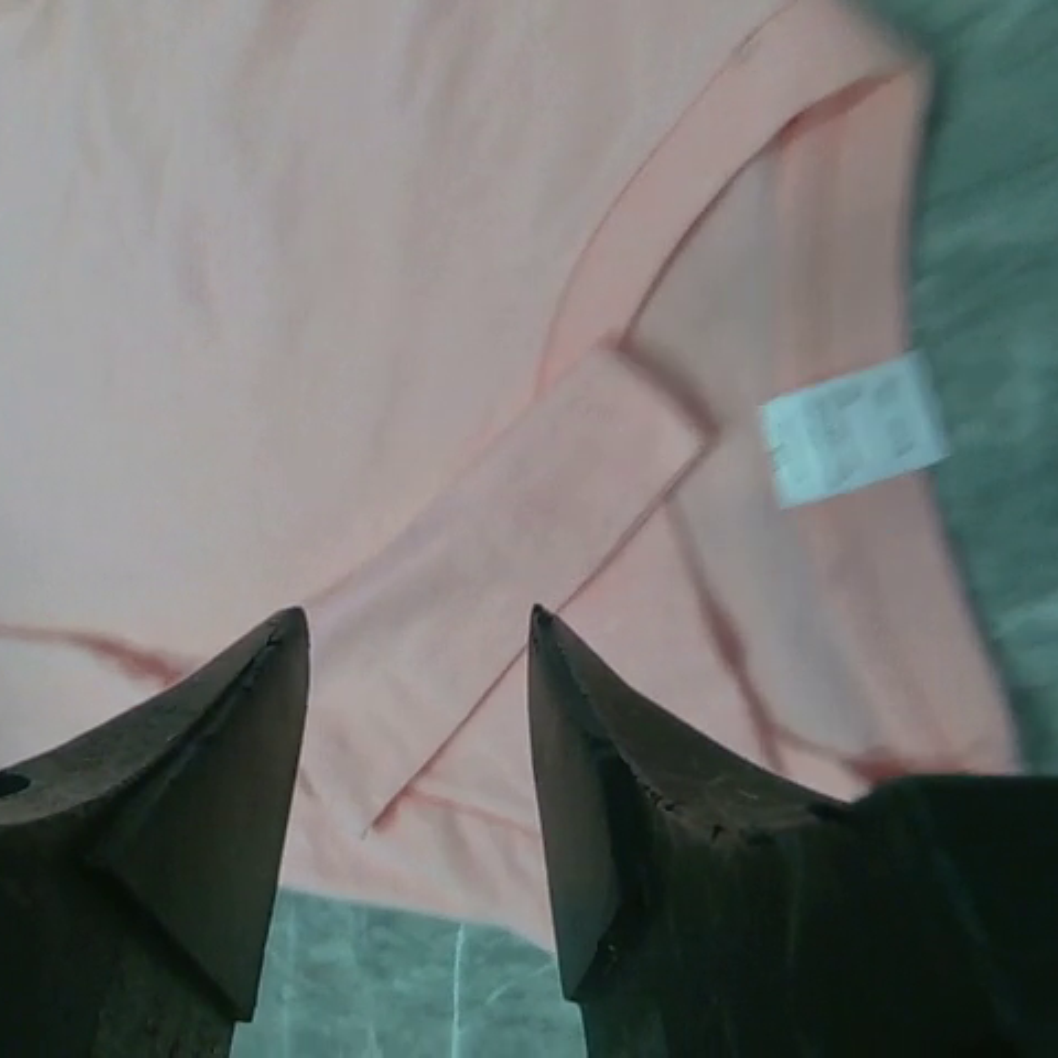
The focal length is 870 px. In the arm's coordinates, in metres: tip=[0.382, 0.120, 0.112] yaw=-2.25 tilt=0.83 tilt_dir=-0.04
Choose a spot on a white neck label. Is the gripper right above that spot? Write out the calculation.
White neck label: at (840, 435)
Spot straight below the gripper: (634, 518)
Offset right in the picture: about 0.048 m
Offset up in the picture: about 0.026 m
Picture right, in the arm's axes = (cos(yaw), sin(yaw)) = (cos(-2.25), sin(-2.25)) = (-0.628, -0.778)
Picture up, in the arm's axes = (-sin(yaw), cos(yaw)) = (0.778, -0.628)
Move = offset right * picture right + offset up * picture up = 0.048 * (-0.628, -0.778) + 0.026 * (0.778, -0.628) = (-0.010, -0.054) m
New position = tip + move = (0.382, 0.120) + (-0.010, -0.054) = (0.372, 0.066) m
Length of the move = sqrt((-0.010)^2 + (-0.054)^2) = 0.055 m
Lined up (within 0.02 m)? 0.055 >= 0.02, so no
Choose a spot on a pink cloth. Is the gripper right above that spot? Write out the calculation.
Pink cloth: at (155, 320)
Spot straight below the gripper: (634, 518)
Offset right in the picture: about -0.181 m
Offset up in the picture: about 0.052 m
Picture right, in the arm's axes = (cos(yaw), sin(yaw)) = (cos(-2.25), sin(-2.25)) = (-0.628, -0.778)
Picture up, in the arm's axes = (-sin(yaw), cos(yaw)) = (0.778, -0.628)
Move = offset right * picture right + offset up * picture up = -0.181 * (-0.628, -0.778) + 0.052 * (0.778, -0.628) = (0.154, 0.108) m
New position = tip + move = (0.382, 0.120) + (0.154, 0.108) = (0.536, 0.228) m
Length of the move = sqrt(0.154^2 + 0.108^2) = 0.188 m
Lined up (within 0.02 m)? 0.188 >= 0.02, so no
